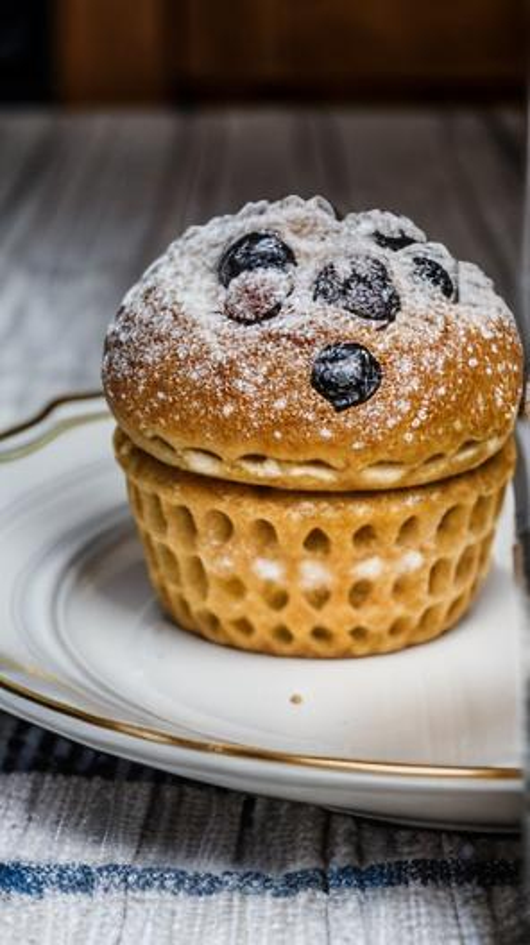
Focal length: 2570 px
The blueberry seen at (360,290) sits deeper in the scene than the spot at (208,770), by 59 mm.
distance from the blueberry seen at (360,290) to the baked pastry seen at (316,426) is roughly 25 mm
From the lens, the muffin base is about 450 mm away.
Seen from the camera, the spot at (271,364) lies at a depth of 438 mm.
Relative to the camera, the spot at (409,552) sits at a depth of 454 mm.
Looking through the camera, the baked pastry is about 435 mm away.
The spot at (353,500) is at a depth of 446 mm.
